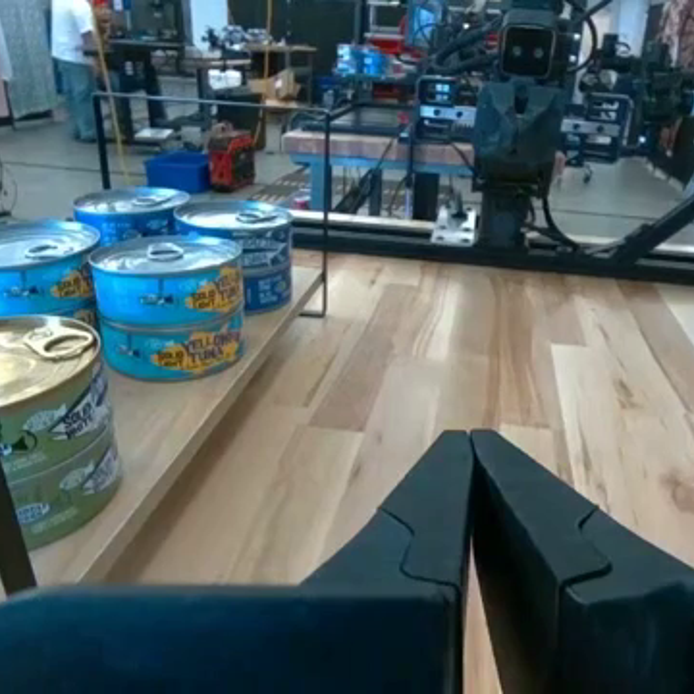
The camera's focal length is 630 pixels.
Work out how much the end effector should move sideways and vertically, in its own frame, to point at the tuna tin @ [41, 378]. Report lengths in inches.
6.0 inches to the left / 1.3 inches down
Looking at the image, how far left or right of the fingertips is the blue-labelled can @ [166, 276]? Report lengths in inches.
5.7 inches to the left
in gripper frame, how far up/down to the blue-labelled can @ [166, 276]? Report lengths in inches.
0.8 inches down
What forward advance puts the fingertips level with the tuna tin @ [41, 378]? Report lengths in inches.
4.7 inches
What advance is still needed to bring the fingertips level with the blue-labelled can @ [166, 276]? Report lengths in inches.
9.2 inches
